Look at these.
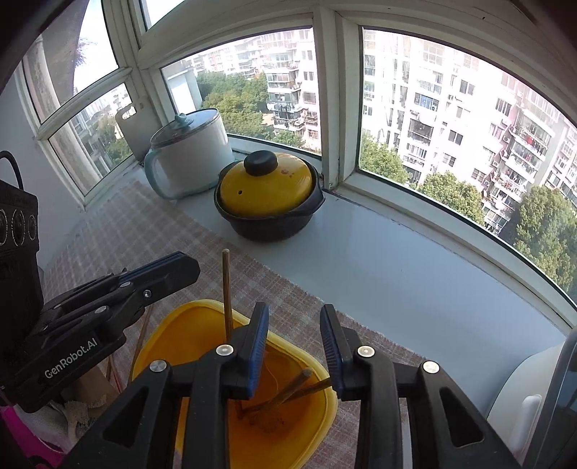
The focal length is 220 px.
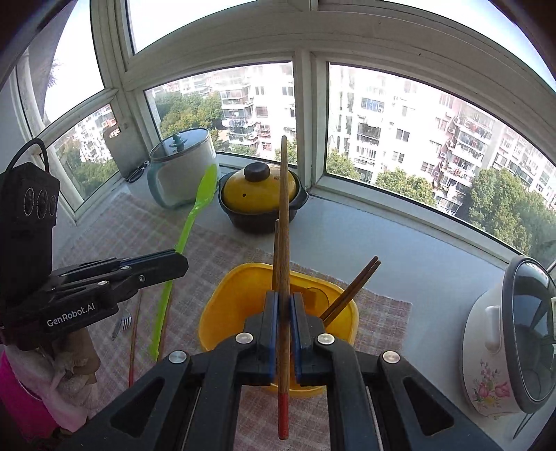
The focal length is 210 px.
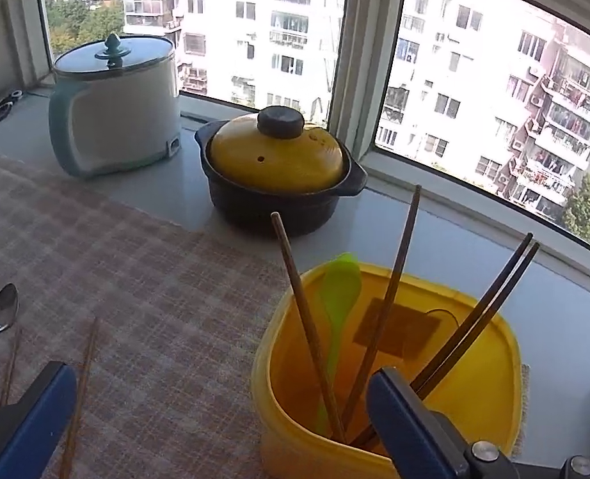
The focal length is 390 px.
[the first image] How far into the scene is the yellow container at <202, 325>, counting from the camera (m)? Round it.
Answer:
Approximately 0.17 m.
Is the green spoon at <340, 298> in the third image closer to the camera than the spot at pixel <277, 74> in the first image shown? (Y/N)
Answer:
Y.
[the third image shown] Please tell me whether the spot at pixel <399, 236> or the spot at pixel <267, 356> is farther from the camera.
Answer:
The spot at pixel <399, 236>.
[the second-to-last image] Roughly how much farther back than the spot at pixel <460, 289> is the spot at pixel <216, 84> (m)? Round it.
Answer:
Approximately 0.13 m.
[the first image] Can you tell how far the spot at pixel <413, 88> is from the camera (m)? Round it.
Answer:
Approximately 0.22 m.
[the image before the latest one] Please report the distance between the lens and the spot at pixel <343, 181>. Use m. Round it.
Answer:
Approximately 0.50 m.
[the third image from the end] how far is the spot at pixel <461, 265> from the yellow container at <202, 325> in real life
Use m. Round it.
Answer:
Approximately 0.39 m.
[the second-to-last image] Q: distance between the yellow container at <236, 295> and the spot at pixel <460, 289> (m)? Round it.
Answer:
Approximately 0.43 m.
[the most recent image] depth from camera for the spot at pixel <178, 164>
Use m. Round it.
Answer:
Approximately 0.52 m.
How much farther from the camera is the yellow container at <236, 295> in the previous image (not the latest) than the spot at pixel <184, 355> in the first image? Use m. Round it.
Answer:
0.07 m.
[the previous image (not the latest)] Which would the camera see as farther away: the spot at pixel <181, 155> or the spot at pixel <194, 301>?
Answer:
The spot at pixel <181, 155>.
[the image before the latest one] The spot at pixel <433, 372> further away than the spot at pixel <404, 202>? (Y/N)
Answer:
N.
